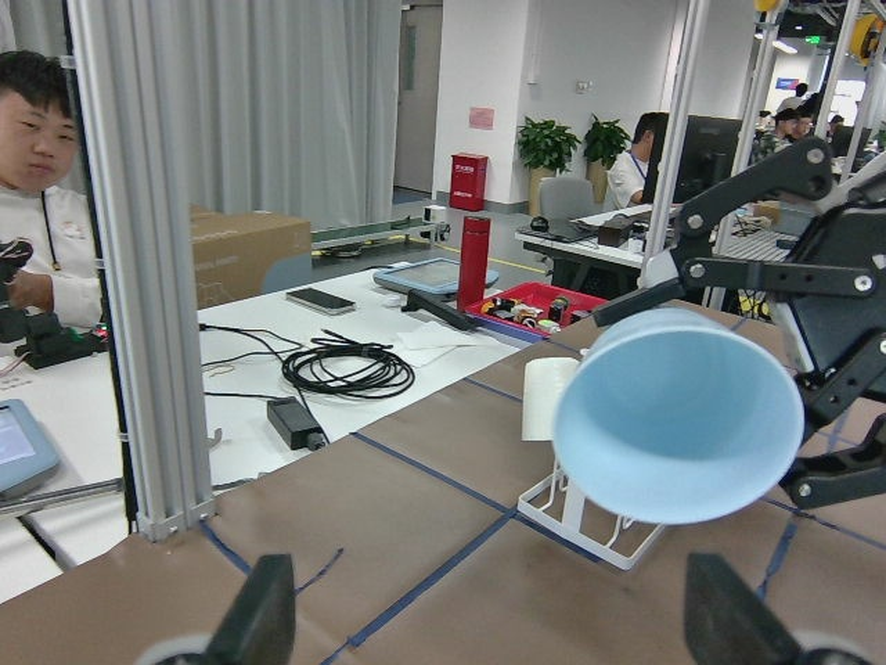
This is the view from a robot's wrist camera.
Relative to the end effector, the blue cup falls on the right.
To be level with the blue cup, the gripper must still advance 15.7 centimetres.
